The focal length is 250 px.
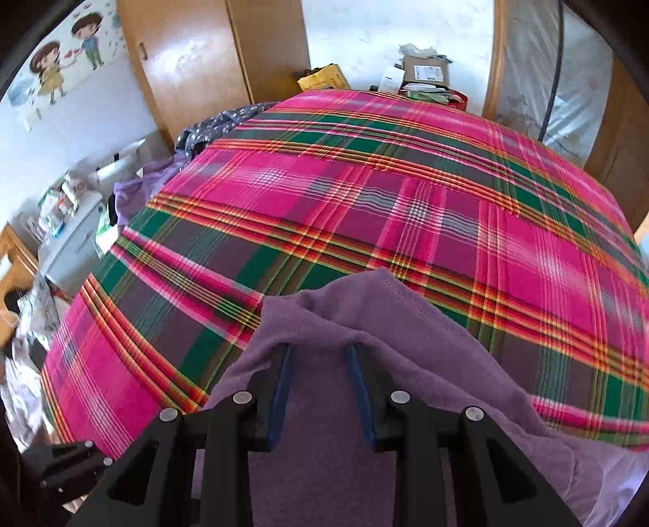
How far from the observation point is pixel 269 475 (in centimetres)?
9.4

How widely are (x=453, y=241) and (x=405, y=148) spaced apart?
154 mm

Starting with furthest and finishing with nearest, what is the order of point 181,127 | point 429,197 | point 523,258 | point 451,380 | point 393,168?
point 181,127
point 393,168
point 429,197
point 523,258
point 451,380

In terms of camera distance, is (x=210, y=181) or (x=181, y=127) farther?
(x=181, y=127)

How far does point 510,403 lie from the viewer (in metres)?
0.094

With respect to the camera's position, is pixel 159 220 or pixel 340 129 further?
pixel 340 129

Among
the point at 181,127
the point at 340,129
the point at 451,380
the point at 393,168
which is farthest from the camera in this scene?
the point at 181,127

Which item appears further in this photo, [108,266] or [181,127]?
[181,127]

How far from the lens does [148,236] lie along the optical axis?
0.222m

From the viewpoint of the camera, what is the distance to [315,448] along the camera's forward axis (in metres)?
0.099

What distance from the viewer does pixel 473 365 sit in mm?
106

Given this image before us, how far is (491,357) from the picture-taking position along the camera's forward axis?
0.109 meters

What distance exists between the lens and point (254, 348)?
0.121m

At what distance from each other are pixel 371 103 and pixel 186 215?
1.233 ft

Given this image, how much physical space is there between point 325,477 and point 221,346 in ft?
0.337

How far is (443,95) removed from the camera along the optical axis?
752mm

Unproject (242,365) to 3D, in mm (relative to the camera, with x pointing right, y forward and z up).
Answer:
(-41, 118, -41)

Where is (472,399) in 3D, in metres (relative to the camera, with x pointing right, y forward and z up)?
(0.073, 0.095, -0.056)

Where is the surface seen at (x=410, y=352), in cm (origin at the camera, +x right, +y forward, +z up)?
(4.3, 11.5, -3.4)

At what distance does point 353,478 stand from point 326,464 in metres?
0.015

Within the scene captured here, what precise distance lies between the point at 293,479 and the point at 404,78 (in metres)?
1.316

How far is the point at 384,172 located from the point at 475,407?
0.735 feet

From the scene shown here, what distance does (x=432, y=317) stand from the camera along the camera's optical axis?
12.1 centimetres
